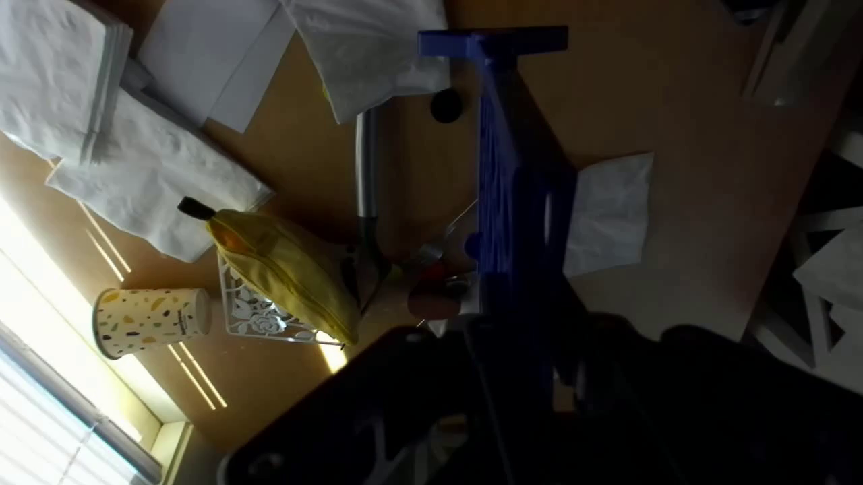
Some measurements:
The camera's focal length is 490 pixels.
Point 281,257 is 2.4in above the tabletop.
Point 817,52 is 1.7in above the tabletop.
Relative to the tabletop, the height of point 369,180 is 1.2in.
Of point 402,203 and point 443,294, point 443,294 is higher.
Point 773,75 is 0.9in above the tabletop.
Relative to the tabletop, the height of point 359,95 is 1.5in.
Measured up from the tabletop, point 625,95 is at 0.0in.
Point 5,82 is 0.8in above the tabletop.
